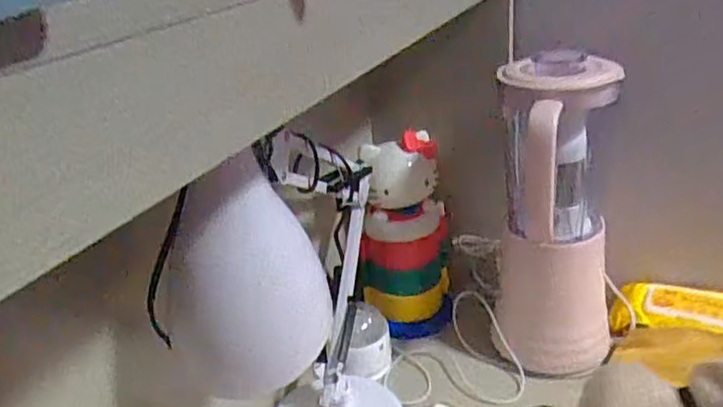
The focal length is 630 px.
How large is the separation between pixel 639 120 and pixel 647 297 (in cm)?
23.6

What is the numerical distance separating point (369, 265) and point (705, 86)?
16.68 inches

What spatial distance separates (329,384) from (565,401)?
280mm

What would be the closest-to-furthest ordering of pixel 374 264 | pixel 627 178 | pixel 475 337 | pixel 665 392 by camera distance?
pixel 665 392
pixel 627 178
pixel 374 264
pixel 475 337

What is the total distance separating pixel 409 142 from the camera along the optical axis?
731mm

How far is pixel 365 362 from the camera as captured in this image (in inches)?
28.96

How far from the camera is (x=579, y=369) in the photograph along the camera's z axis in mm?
724

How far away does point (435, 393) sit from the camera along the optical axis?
72.1 centimetres

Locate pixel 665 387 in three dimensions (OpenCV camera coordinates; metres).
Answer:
(0.170, 0.103, 0.354)

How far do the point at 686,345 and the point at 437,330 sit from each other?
0.950ft

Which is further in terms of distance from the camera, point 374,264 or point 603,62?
point 374,264

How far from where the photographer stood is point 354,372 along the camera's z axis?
2.397 ft

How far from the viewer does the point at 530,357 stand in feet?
2.39

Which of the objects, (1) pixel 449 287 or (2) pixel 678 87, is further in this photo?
(1) pixel 449 287

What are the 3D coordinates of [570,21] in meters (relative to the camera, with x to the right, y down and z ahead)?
(0.293, -0.254, 0.879)

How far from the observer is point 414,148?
0.75 m

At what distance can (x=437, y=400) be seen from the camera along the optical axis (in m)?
0.71

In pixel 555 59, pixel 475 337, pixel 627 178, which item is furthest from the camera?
pixel 475 337

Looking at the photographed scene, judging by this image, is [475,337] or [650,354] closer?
[650,354]

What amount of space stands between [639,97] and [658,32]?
7.2 cm

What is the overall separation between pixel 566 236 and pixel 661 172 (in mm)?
142

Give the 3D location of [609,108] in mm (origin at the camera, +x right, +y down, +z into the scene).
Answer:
(248, -94, 629)

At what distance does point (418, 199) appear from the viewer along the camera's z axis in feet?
2.55
